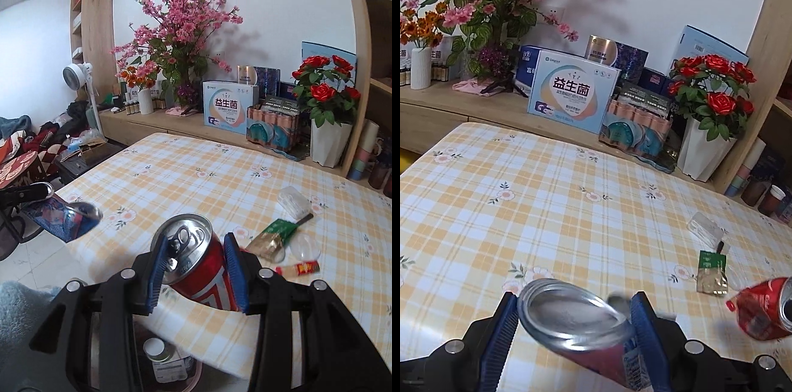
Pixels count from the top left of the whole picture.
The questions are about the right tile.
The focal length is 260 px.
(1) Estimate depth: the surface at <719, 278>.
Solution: About 39.3 cm.
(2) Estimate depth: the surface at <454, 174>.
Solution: About 43.9 cm.
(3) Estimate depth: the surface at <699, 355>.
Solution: About 6.6 cm.
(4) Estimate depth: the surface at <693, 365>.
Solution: About 6.2 cm.
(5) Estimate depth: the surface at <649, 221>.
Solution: About 50.6 cm.
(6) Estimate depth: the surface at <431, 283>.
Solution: About 25.6 cm.
